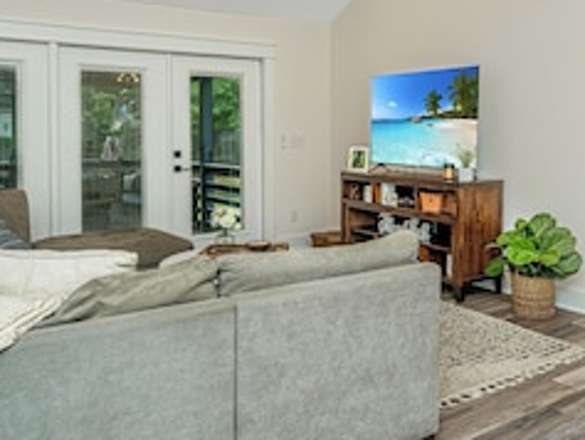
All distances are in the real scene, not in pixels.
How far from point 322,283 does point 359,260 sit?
0.21 metres

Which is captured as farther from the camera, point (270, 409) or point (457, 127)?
point (457, 127)

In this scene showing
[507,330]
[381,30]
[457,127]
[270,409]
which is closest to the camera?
[270,409]

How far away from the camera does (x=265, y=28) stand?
6460mm

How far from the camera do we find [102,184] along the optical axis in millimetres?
6163

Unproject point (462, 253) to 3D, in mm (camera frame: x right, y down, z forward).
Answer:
(1217, 233, 4539)

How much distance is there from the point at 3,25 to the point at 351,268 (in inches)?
164

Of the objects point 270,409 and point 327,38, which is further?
point 327,38

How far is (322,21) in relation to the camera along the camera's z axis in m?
6.67

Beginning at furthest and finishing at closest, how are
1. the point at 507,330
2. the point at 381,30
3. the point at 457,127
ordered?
the point at 381,30 → the point at 457,127 → the point at 507,330

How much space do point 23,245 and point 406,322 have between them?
251 cm

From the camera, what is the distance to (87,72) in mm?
5966

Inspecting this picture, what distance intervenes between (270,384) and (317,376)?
170 mm

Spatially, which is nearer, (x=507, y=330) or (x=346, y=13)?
(x=507, y=330)

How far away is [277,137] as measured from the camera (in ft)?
21.8

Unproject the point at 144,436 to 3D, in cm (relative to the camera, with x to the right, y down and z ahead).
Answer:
(-38, 60, 213)

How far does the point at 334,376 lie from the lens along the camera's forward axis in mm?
2392

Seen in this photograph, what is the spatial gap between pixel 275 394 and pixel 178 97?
4468 millimetres

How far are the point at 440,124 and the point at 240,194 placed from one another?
2.50 metres

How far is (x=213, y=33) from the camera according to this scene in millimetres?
6243

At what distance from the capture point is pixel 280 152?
22.0ft

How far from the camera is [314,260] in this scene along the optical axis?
2.44 meters

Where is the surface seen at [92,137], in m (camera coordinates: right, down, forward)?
(-1.58, -0.74, 6.07)
